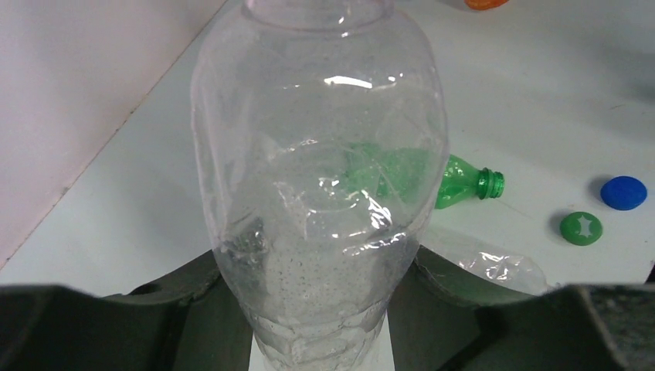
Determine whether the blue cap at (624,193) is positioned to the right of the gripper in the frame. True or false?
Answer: True
